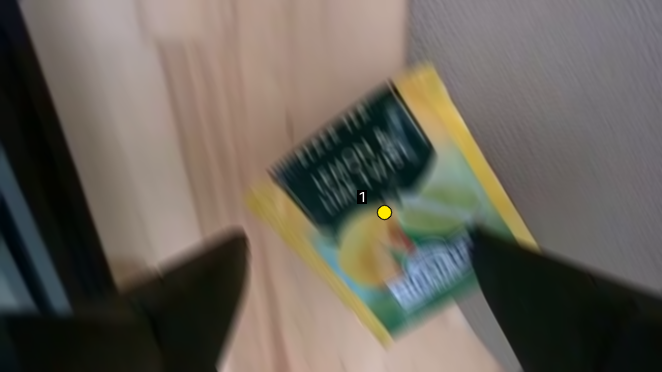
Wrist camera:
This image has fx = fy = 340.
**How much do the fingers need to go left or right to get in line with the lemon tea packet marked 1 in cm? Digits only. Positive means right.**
0.5

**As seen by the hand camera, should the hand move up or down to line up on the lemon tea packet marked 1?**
up

